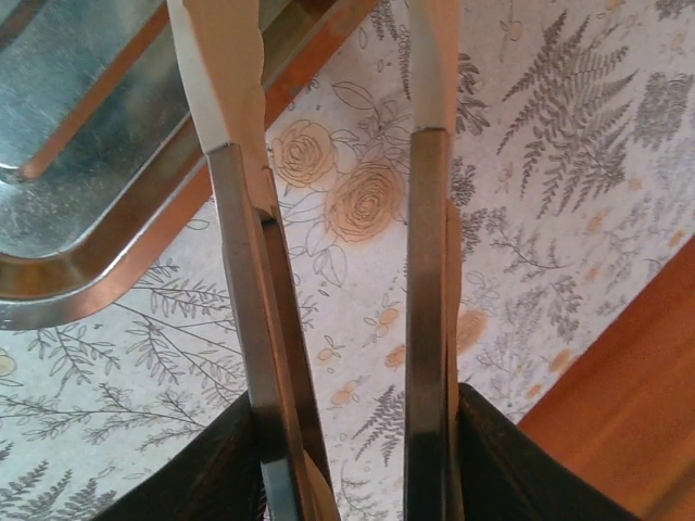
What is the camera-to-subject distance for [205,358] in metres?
0.193

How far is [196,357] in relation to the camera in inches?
7.51

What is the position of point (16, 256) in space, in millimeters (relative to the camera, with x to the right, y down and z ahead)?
(-107, -3, 134)

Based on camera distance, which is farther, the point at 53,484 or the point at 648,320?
the point at 648,320

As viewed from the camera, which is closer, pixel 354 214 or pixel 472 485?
pixel 472 485

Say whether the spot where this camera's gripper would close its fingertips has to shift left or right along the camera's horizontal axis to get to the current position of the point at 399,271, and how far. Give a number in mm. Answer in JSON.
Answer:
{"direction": "right", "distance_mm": 25}

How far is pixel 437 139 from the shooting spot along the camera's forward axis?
0.086 metres

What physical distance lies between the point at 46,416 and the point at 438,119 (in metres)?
0.185

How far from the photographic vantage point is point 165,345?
0.179 metres

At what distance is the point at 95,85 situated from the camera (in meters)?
0.123

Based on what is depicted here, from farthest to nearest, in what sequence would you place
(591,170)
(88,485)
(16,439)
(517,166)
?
(591,170) → (517,166) → (88,485) → (16,439)

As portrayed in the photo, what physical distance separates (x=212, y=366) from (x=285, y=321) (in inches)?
5.04

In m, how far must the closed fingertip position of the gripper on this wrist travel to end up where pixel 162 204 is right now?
0.099

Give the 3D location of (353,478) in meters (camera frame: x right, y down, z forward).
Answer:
(0.003, 0.162, 0.319)

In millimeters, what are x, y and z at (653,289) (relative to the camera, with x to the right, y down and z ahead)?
(340, 28, 468)

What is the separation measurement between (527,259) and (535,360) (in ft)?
0.446

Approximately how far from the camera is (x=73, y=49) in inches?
4.60

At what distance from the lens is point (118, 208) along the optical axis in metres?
0.141

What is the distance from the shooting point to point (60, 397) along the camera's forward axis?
6.56 inches

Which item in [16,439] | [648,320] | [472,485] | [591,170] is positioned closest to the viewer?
[472,485]

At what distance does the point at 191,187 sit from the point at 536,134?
18.6cm

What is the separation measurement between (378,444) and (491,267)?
0.154 meters

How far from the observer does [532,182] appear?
9.92 inches

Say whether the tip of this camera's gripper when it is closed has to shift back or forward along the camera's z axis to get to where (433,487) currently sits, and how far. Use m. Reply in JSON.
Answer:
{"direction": "back", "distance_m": 0.020}

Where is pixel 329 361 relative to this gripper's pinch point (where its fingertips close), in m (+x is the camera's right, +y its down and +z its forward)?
(-0.013, 0.023, 0.143)

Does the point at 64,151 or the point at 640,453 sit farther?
the point at 640,453

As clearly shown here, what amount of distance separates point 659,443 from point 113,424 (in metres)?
0.475
